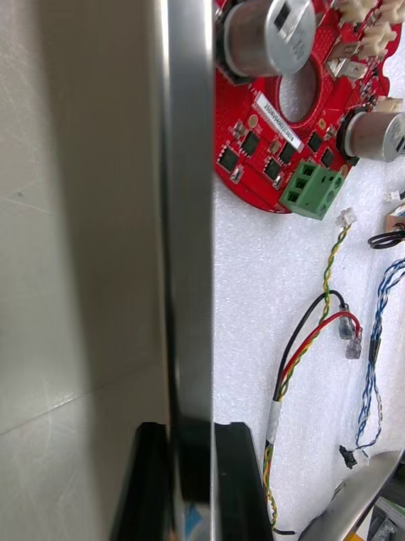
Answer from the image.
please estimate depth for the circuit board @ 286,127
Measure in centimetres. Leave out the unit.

13.9

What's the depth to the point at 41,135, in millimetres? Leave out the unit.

83

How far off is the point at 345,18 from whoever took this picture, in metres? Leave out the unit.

0.134

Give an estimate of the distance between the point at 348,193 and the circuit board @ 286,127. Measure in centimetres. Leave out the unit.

8.0

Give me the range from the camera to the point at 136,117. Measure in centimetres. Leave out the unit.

9.7

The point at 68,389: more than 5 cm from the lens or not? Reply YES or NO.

YES.

